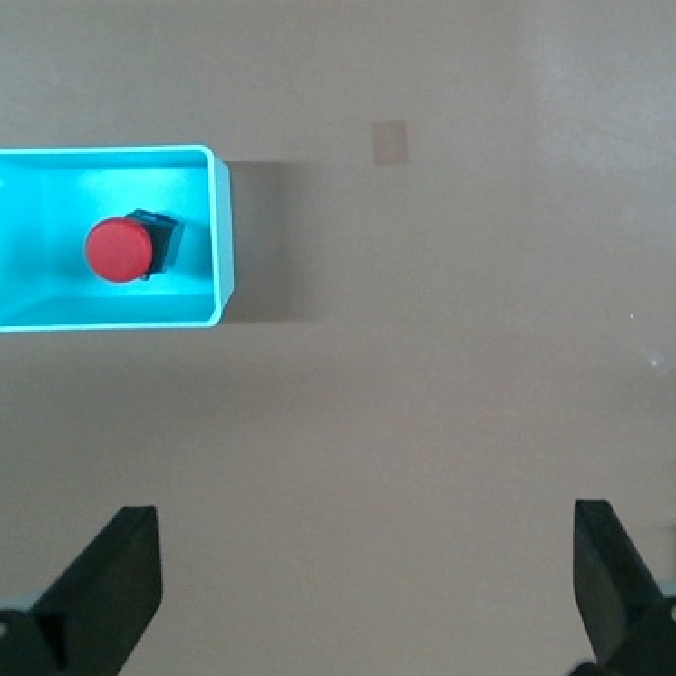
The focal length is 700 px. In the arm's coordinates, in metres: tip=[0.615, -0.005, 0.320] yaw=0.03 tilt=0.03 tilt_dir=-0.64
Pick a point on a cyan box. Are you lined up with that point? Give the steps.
Cyan box: at (37, 202)
Where the gripper would land: (388, 292)
Gap right in the picture ~ -0.234 m
Gap up in the picture ~ 0.067 m
Picture right, in the arm's axes = (cos(yaw), sin(yaw)) = (cos(0.03), sin(0.03)) = (1.000, 0.030)
Picture up, in the arm's axes = (-sin(yaw), cos(yaw)) = (-0.030, 1.000)
Move = gap right * picture right + gap up * picture up = -0.234 * (1.000, 0.030) + 0.067 * (-0.030, 1.000) = (-0.236, 0.060) m
New position = tip + move = (0.615, -0.005) + (-0.236, 0.060) = (0.379, 0.055) m
Distance to move = sqrt((-0.236)**2 + 0.060**2) = 0.244 m
Lined up (within 0.02 m)? 0.244 >= 0.02, so no
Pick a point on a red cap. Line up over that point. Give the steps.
Red cap: at (116, 247)
Where the gripper would land: (388, 292)
Gap right in the picture ~ -0.156 m
Gap up in the picture ~ 0.042 m
Picture right, in the arm's axes = (cos(yaw), sin(yaw)) = (cos(0.03), sin(0.03)) = (1.000, 0.030)
Picture up, in the arm's axes = (-sin(yaw), cos(yaw)) = (-0.030, 1.000)
Move = gap right * picture right + gap up * picture up = -0.156 * (1.000, 0.030) + 0.042 * (-0.030, 1.000) = (-0.157, 0.037) m
New position = tip + move = (0.615, -0.005) + (-0.157, 0.037) = (0.458, 0.032) m
Distance to move = sqrt((-0.157)**2 + 0.037**2) = 0.161 m
Already lined up (within 0.02 m)? 0.161 >= 0.02, so no
